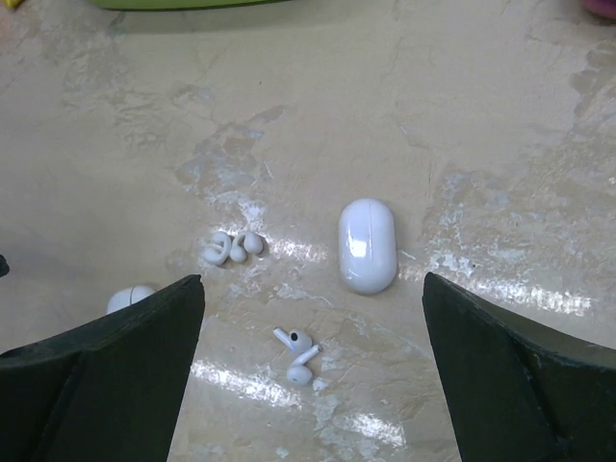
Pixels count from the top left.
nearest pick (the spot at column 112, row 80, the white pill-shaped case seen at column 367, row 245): The white pill-shaped case seen at column 367, row 245
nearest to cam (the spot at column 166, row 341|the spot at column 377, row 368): The spot at column 166, row 341
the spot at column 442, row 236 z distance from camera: 27 cm
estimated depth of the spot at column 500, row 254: 25 cm
